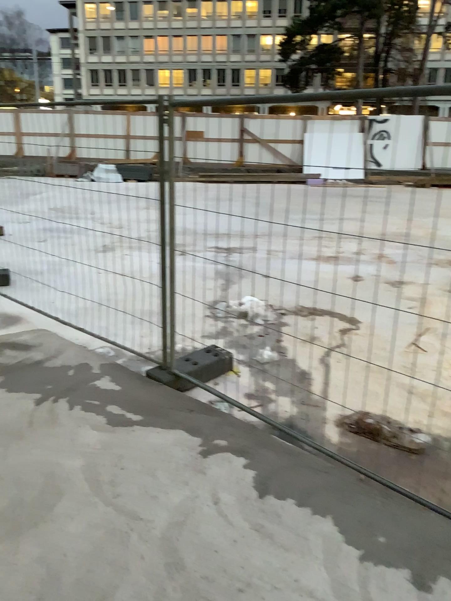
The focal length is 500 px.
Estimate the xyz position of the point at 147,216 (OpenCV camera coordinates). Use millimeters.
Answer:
(-527, -537, 3434)

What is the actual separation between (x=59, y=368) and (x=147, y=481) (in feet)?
5.32

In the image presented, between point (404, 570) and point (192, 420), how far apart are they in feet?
4.67

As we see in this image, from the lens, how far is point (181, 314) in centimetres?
342

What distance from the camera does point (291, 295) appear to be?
2645mm

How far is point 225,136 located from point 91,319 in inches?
82.4

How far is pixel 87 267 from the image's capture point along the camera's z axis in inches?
159

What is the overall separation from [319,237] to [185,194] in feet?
3.49

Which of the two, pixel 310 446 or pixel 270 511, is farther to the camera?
pixel 310 446

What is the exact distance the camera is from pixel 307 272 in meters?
2.53

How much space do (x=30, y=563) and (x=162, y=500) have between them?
0.59m

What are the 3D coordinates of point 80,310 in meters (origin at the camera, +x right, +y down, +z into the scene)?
(-1.24, 0.14, 4.27)

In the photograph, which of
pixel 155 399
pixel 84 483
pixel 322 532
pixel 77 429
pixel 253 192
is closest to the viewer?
pixel 322 532

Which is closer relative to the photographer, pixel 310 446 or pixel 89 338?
pixel 310 446

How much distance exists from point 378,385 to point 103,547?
232cm

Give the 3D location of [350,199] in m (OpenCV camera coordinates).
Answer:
(0.57, -0.43, 2.26)

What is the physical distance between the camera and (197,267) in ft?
10.4

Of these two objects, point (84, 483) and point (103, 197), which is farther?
point (103, 197)

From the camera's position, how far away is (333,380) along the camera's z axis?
148 inches

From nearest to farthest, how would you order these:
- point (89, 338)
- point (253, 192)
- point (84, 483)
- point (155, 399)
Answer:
point (84, 483), point (253, 192), point (155, 399), point (89, 338)

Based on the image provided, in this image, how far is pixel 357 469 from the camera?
8.13 feet

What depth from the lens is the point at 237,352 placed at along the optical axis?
4059mm

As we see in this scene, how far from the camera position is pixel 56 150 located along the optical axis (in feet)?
13.0
